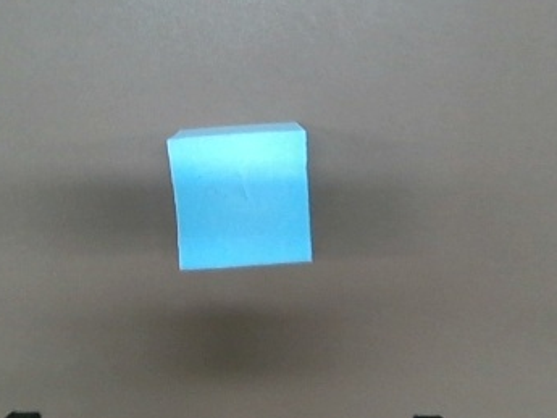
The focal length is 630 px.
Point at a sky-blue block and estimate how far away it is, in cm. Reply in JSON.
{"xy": [239, 176], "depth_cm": 27.8}
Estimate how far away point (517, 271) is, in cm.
35.2
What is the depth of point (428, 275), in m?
0.350
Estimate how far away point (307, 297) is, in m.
0.349
